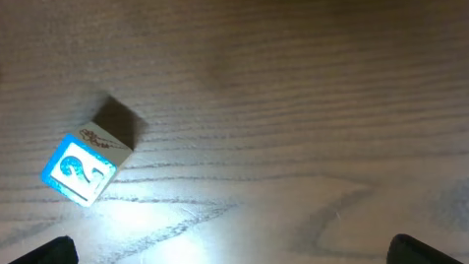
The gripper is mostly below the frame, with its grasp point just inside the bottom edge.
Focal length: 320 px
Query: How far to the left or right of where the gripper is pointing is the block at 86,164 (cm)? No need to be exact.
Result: 7 cm to the left
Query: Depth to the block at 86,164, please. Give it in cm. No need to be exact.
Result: around 16 cm
